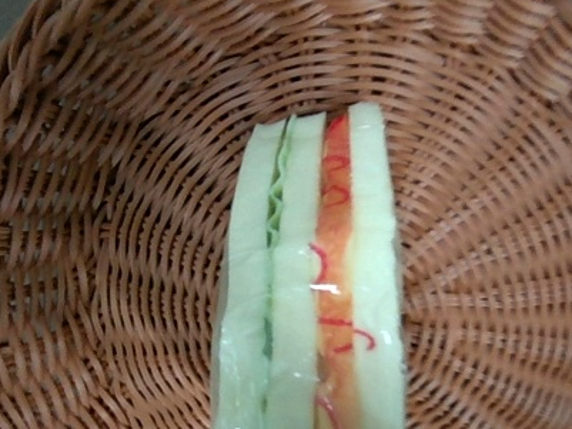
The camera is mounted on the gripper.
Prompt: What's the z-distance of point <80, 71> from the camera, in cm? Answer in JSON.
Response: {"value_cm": 19.5}

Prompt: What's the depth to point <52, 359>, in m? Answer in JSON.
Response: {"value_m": 0.220}

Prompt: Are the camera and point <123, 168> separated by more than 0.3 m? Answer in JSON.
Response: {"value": false}

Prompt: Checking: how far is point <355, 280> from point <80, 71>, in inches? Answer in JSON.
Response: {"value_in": 4.6}

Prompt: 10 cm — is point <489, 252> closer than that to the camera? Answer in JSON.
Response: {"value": false}

